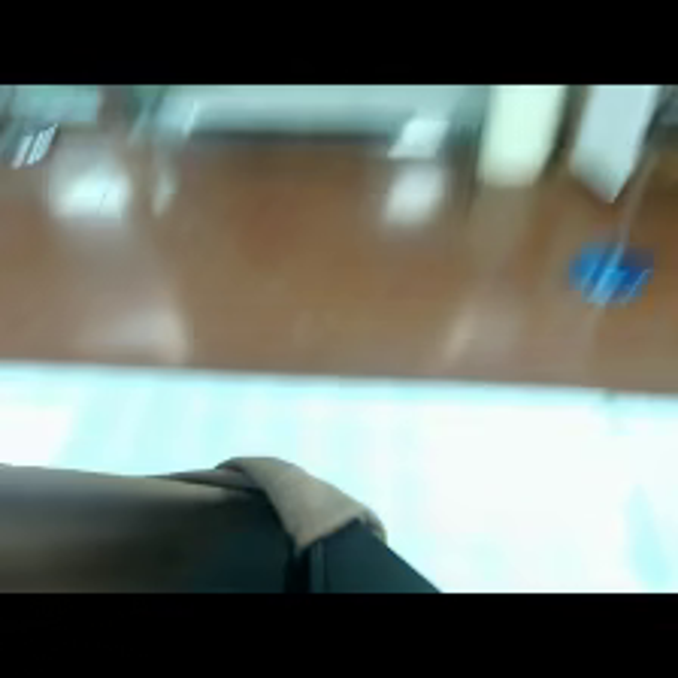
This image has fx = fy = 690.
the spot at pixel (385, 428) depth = 82 centimetres
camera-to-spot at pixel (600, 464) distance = 78 centimetres
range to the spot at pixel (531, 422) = 83 centimetres
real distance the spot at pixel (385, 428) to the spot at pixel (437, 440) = 6 centimetres
